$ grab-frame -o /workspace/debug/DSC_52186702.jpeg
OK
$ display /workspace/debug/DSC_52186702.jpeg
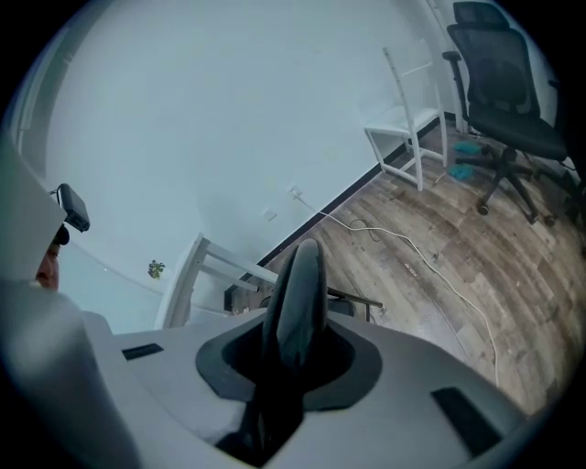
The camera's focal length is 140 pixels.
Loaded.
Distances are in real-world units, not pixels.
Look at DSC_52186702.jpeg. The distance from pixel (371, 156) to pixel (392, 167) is 23.9 cm.
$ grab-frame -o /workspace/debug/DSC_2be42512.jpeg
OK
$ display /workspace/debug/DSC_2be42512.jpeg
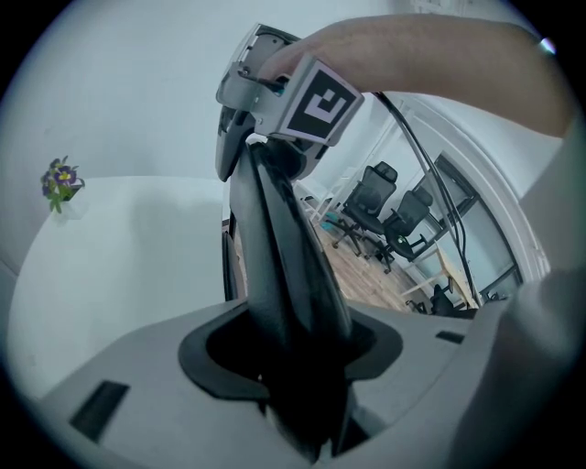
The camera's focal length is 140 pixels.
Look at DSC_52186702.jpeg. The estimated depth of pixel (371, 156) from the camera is 82.6 cm.
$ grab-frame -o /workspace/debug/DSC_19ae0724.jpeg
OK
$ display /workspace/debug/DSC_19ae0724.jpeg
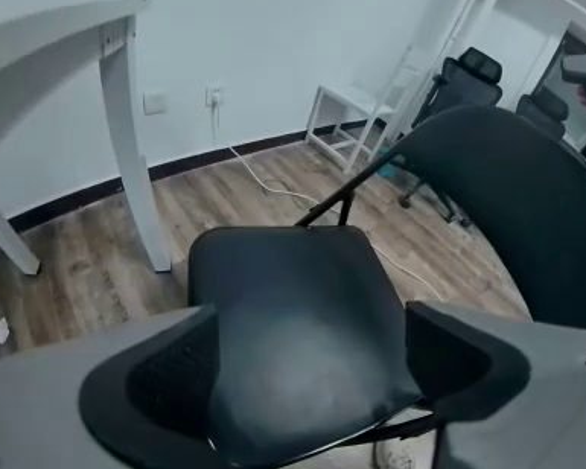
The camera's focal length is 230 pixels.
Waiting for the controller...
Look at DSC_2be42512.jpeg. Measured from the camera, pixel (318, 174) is 182.5 cm away.
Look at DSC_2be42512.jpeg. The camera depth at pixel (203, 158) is 67.8 cm.
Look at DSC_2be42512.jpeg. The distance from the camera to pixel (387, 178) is 160.7 cm.
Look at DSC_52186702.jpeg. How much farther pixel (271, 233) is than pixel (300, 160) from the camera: 36.4 cm.
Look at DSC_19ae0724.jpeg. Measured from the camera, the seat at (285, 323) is 35.4 cm away.
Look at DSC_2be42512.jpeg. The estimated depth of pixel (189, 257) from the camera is 22.3 cm.
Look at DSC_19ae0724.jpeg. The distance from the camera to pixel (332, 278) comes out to 43.4 cm.
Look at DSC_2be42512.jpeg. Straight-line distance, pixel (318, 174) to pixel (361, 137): 104.4 cm.
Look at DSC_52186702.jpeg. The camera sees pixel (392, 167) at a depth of 88.9 cm.
